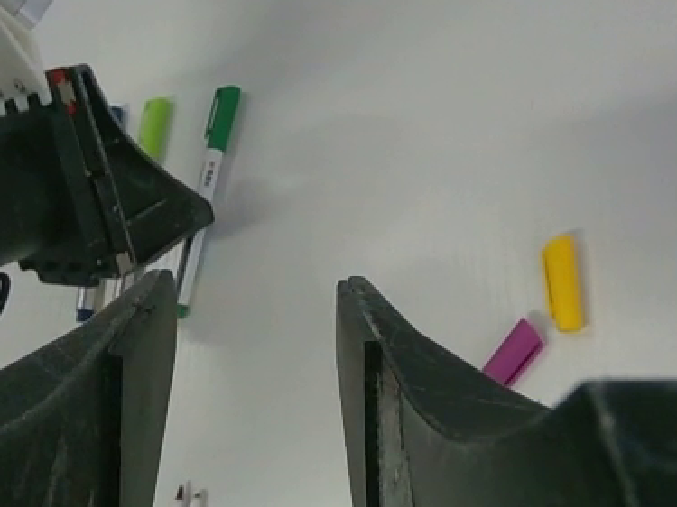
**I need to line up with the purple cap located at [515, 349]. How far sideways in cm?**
10.4cm to the right

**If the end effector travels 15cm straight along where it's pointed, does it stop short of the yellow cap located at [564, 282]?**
no

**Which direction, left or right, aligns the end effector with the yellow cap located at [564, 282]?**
right

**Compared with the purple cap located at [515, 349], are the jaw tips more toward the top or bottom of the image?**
top

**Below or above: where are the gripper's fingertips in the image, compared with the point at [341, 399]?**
above

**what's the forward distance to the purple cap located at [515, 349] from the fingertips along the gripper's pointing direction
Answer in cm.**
~6.7cm

